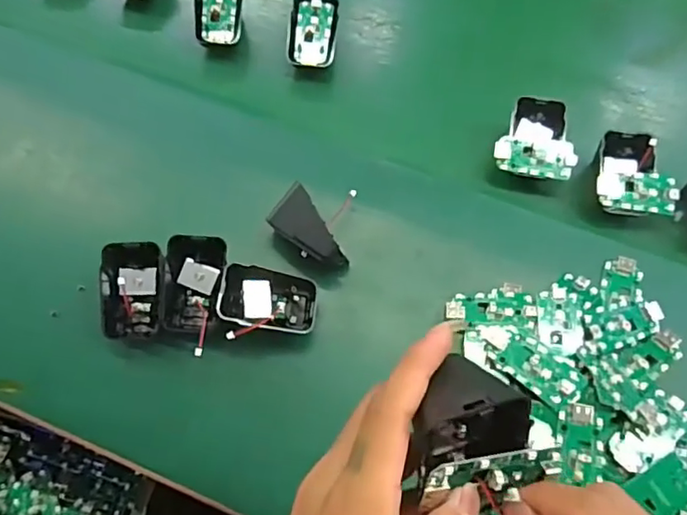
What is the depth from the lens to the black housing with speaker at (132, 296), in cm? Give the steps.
Edge pixels: (132, 241), (132, 335)
True size parallel to the image plane: about 6.8 cm
Size in pixels = 335 - 241 = 94 px
Focal length: about 580 px
Distance = focal length * true size / size in pixels = 580 * 6.8 / 94 = 42.0 cm
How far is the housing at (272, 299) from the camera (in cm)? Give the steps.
Edge pixels: (218, 292), (316, 306)
True size parallel to the image plane: about 7.1 cm
Size in pixels = sqrt((316 - 218)^2 + (306 - 292)^2) = 99 px
Distance = focal length * true size / size in pixels = 580 * 7.1 / 99 = 41.6 cm
